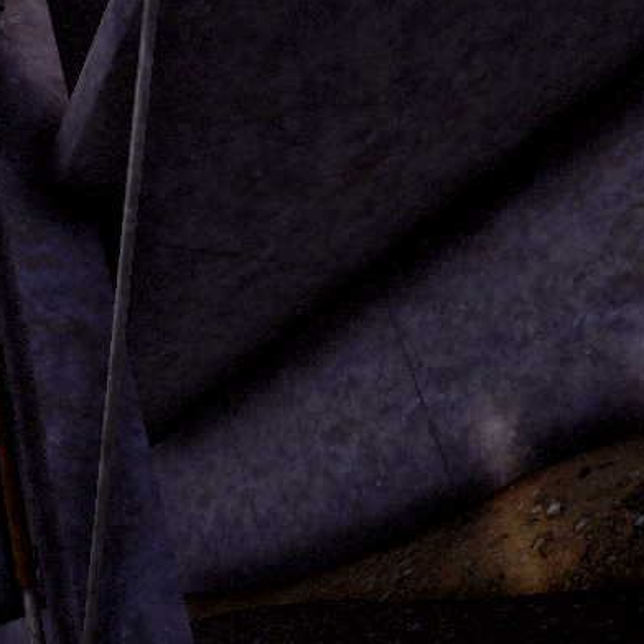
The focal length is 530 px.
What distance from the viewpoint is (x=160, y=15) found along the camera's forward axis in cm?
304

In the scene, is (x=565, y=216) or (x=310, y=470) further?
(x=310, y=470)

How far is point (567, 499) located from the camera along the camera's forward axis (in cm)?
368

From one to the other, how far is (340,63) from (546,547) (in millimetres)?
3442

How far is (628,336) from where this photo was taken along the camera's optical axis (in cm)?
460

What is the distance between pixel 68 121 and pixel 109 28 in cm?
76

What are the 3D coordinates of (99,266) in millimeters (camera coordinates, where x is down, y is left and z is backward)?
(-376, 1607, -3957)

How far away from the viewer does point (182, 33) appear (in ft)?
10.4

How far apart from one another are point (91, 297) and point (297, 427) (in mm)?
4564

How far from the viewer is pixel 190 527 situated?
10.1m

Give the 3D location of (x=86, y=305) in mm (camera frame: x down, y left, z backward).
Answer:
(-88, 1621, -3731)

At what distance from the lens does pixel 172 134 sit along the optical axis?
12.3 ft

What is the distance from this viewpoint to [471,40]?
3.82 meters

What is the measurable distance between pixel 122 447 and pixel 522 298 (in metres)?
3.99

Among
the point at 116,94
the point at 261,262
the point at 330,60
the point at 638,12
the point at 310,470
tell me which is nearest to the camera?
the point at 116,94

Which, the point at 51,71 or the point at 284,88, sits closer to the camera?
the point at 284,88

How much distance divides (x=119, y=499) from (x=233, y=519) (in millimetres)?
6275

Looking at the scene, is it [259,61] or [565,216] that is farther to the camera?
[565,216]

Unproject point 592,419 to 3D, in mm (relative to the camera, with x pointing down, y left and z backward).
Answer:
(920, -2514, -4754)

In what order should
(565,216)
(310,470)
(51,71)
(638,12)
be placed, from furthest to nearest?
(310,470)
(565,216)
(51,71)
(638,12)

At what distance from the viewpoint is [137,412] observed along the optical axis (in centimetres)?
356

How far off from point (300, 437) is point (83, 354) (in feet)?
15.3

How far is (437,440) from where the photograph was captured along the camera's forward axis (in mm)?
5976
